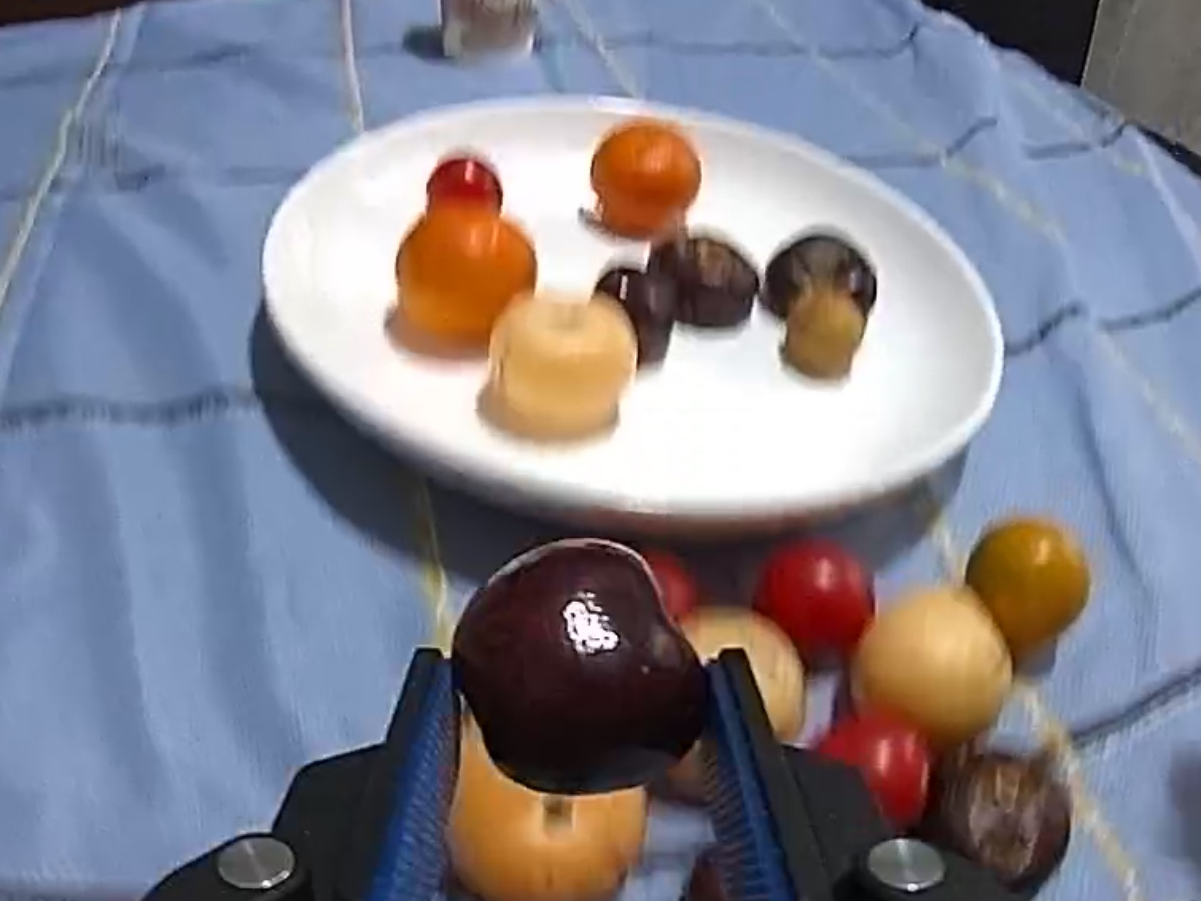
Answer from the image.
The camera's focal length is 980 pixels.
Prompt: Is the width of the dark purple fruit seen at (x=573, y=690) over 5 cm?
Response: no

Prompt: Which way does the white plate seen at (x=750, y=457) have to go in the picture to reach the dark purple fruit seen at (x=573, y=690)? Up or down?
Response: down

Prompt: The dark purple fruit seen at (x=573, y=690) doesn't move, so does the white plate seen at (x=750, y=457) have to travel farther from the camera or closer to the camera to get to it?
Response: closer

